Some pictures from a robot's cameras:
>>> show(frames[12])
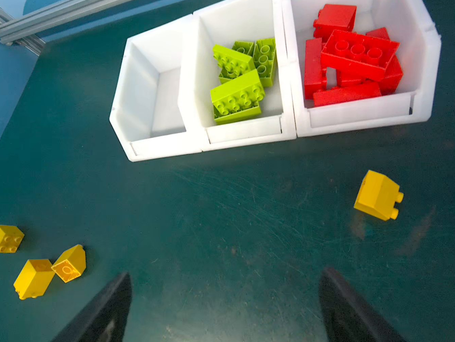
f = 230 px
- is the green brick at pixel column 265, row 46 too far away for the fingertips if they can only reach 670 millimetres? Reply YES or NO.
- NO
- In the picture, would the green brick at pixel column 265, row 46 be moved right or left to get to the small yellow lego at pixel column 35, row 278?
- left
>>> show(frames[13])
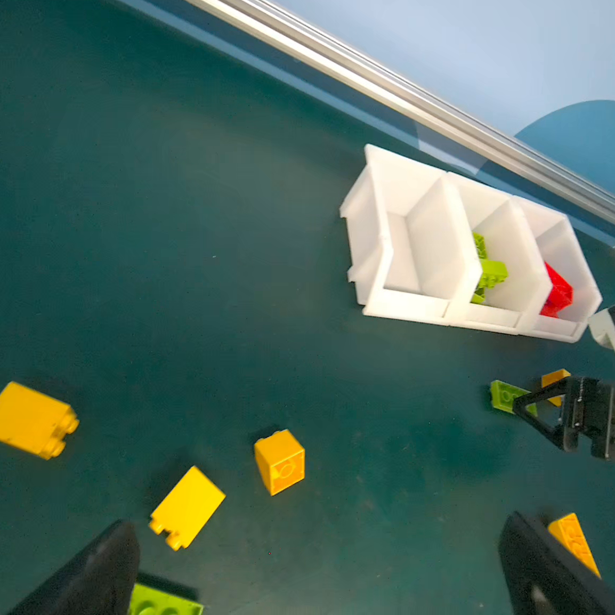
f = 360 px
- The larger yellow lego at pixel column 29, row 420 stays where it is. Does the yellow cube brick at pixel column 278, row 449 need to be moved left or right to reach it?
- left
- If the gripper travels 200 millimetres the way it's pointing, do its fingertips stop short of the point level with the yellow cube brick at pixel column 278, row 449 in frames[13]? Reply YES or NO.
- NO
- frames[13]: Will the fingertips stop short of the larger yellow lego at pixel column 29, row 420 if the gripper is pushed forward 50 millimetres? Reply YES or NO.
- YES
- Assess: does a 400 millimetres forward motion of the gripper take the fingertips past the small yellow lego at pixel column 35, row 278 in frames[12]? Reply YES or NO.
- YES
